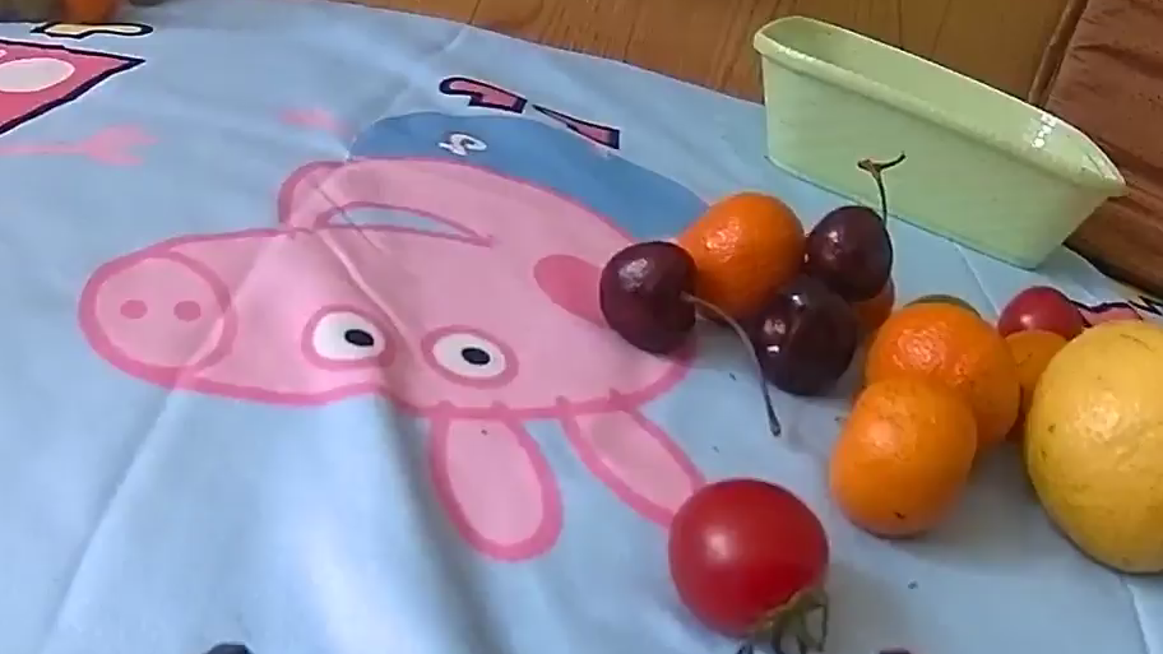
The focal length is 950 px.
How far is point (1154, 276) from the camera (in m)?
0.405
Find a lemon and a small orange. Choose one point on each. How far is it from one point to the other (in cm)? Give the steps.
Lemon: pixel (1141, 453), depth ≈ 20.4 cm
Small orange: pixel (902, 458), depth ≈ 19.8 cm
Offset in the image plane ≈ 6.8 cm
Depth offset = 20.4 − 19.8 = 0.6 cm
Total distance = √(offset in the image plane² + depth offset²) = √(6.8² + 0.6²) = 6.8 cm
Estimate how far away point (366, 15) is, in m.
0.461
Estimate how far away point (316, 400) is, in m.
0.205
